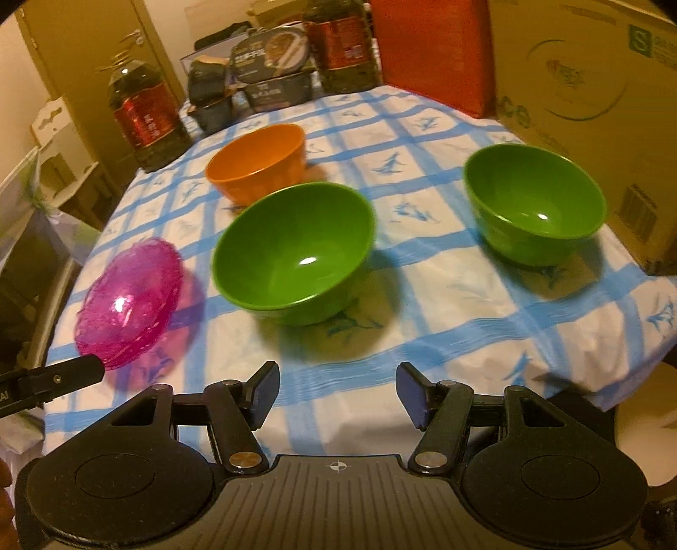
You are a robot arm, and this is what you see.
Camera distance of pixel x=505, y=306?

26.2 centimetres or so.

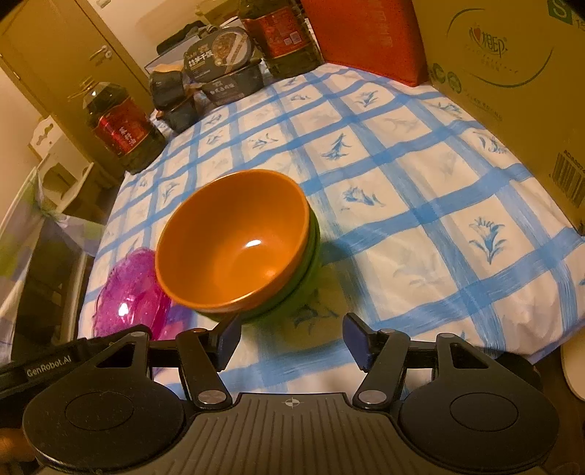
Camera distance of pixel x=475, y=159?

29.7 centimetres or so.

